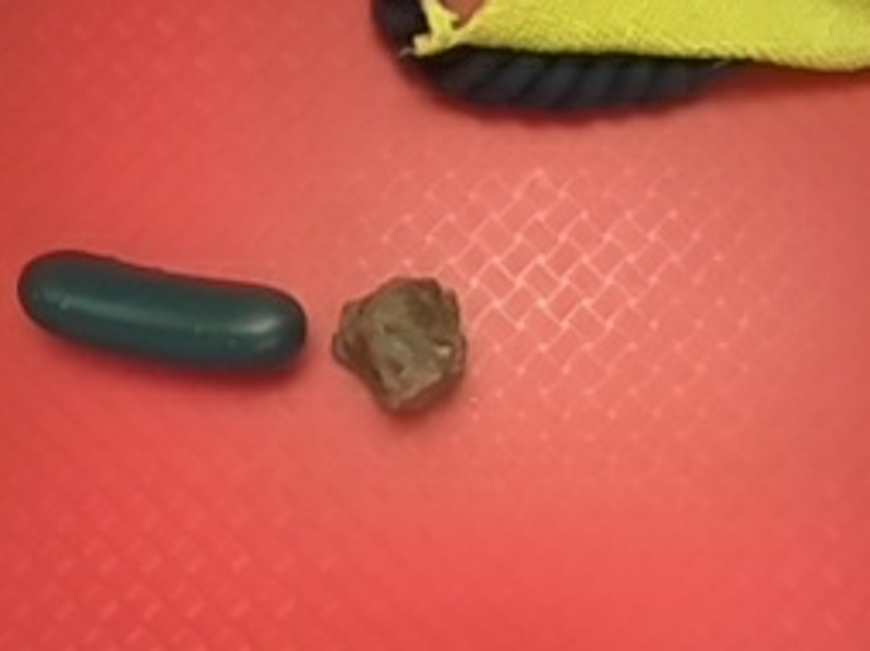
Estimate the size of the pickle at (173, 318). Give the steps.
Real size ≈ 7.2 cm
Opposite edges: (17, 289), (303, 343)
Size in pixels = √((303 - 17)² + (343 - 289)²) = 291 px
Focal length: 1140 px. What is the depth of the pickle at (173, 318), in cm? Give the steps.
Depth = focal length × real size / size in pixels = 1140 × 7.2 / 291 = 28.2 cm
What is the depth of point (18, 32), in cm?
29.9
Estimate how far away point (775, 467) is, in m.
0.293
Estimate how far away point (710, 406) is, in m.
0.293
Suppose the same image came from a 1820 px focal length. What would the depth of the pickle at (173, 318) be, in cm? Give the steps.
Depth = focal length × real size / size in pixels = 1820 × 7.2 / 291 = 45.0 cm
